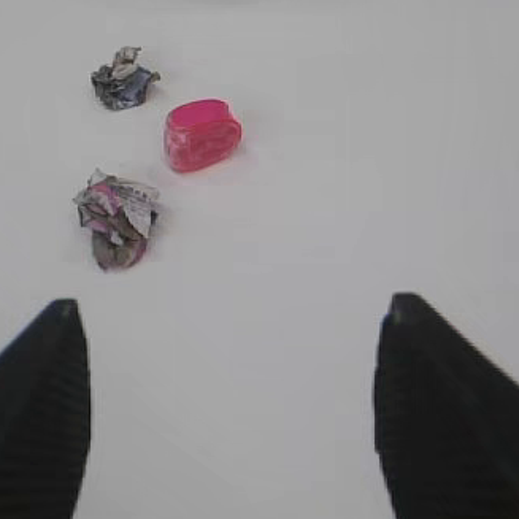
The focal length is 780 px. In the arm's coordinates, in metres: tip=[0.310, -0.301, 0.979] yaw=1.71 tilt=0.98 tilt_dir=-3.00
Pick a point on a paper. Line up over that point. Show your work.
Paper: at (116, 221)
Where the gripper would land: (222, 514)
Gap right in the picture ~ -0.049 m
Gap up in the picture ~ 0.125 m
Picture right, in the arm's axes = (cos(yaw), sin(yaw)) = (cos(1.71), sin(1.71)) = (-0.139, 0.990)
Picture up, in the arm's axes = (-sin(yaw), cos(yaw)) = (-0.990, -0.139)
Move = gap right * picture right + gap up * picture up = -0.049 * (-0.139, 0.990) + 0.125 * (-0.990, -0.139) = (-0.117, -0.066) m
New position = tip + move = (0.310, -0.301) + (-0.117, -0.066) = (0.193, -0.367) m
Length of the move = sqrt((-0.117)**2 + (-0.066)**2) = 0.134 m
Lined up already (within 0.02 m)? 0.134 >= 0.02, so no
